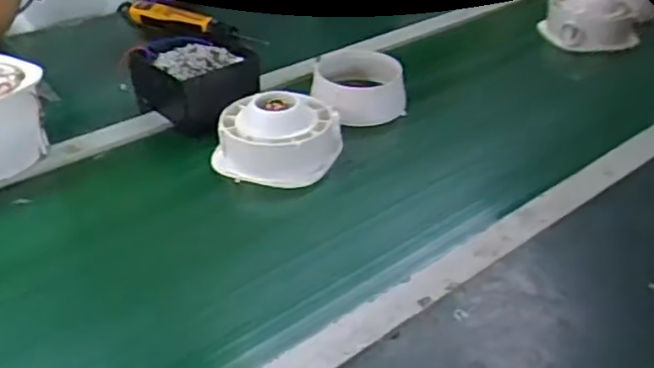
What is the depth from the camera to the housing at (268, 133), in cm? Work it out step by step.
Opposite edges: (216, 146), (343, 146)
Physical size across the view ≈ 14.9 cm
Apparent size = 343 - 216 = 127 px
Focal length ≈ 660 px
Depth = focal length · physical size / apparent size = 660 · 14.9 / 127 = 77.4 cm
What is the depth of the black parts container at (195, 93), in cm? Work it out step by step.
Opposite edges: (131, 82), (259, 82)
Physical size across the view ≈ 16.7 cm
Apparent size = 259 - 131 = 128 px
Depth = focal length · physical size / apparent size = 660 · 16.7 / 128 = 86.1 cm
